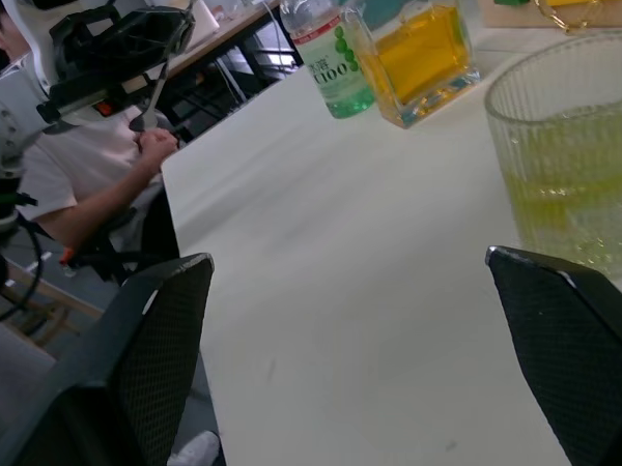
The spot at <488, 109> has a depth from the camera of 179 mm.
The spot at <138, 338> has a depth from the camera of 62 mm.
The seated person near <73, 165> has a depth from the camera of 976 mm.
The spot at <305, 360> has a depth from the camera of 241 mm.
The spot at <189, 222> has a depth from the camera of 468 mm.
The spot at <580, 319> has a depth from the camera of 68 mm.
